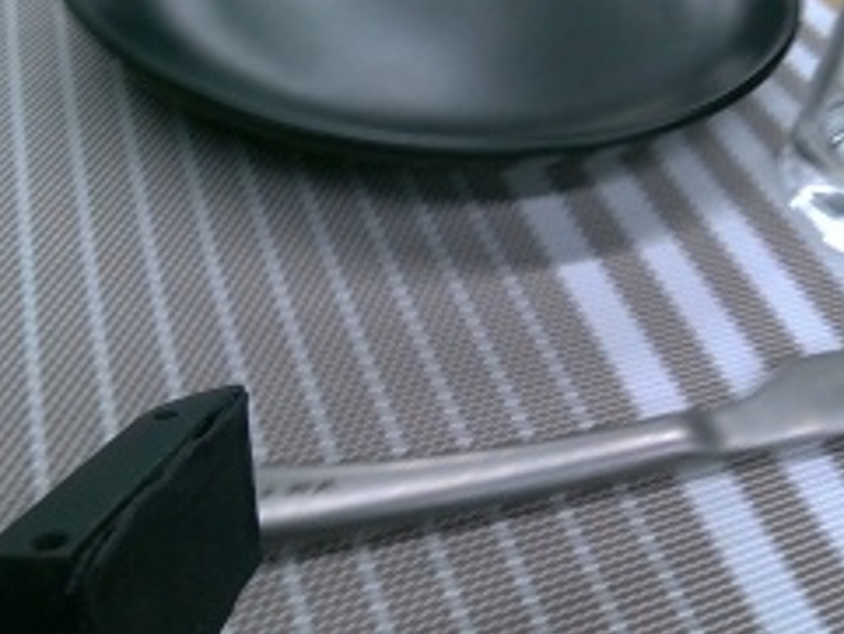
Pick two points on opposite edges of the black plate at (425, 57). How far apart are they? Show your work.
Physical span ≈ 15.8 cm
Opposite edges: (127, 59), (775, 59)
Span in the image = 775 - 127 = 648 px
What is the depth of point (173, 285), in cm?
16.8
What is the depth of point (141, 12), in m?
0.200
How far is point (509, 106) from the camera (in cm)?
20.7
